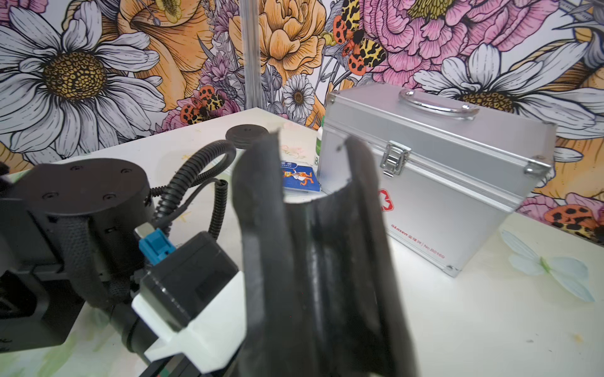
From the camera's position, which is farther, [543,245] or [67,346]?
[543,245]

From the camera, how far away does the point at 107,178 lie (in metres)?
0.146

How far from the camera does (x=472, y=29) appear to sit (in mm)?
358

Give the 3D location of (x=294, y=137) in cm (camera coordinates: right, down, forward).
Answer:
(-0.6, -14.9, 56.7)

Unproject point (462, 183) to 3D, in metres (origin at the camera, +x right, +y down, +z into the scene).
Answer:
(0.182, -0.014, 0.231)

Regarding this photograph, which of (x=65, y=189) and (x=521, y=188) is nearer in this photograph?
(x=65, y=189)

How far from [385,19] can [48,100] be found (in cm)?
68.9

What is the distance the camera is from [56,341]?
0.516 feet

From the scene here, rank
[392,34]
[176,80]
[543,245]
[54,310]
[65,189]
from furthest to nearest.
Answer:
[176,80], [392,34], [543,245], [54,310], [65,189]

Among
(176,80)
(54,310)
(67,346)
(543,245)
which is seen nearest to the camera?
(54,310)

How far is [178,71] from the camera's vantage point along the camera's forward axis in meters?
0.562

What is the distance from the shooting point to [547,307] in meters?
0.261

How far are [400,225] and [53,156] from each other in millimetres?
704

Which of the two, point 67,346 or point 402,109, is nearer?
point 67,346

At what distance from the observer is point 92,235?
0.128 m

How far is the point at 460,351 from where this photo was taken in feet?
0.715

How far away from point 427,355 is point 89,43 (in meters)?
0.734

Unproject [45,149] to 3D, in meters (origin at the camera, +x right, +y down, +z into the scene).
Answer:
(-0.528, -0.096, 0.443)

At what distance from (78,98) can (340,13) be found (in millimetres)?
595

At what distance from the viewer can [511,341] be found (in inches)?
9.02

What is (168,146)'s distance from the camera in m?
0.498

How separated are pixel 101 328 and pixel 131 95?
1.658 ft

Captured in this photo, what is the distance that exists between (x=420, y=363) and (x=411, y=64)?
1.573ft
